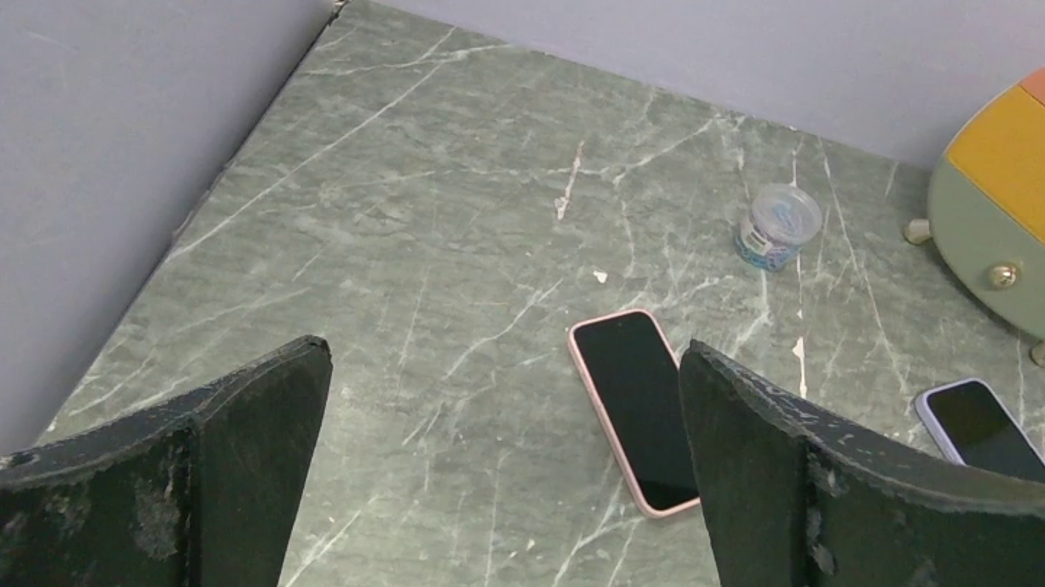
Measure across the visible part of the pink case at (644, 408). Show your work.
Real span ≈ 15.0 cm
Opposite edges: (605, 316), (688, 508)
Span in the image = √((688 - 605)² + (508 - 316)²) = 209 px
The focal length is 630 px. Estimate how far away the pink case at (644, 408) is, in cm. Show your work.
Depth = focal length · real span / span in the image = 630 · 15.0 / 209 = 45.2 cm
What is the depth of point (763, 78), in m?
0.66
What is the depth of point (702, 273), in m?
0.55
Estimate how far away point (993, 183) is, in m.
0.52
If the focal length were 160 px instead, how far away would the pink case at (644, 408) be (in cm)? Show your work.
Depth = focal length · real span / span in the image = 160 · 15.0 / 209 = 11.5 cm
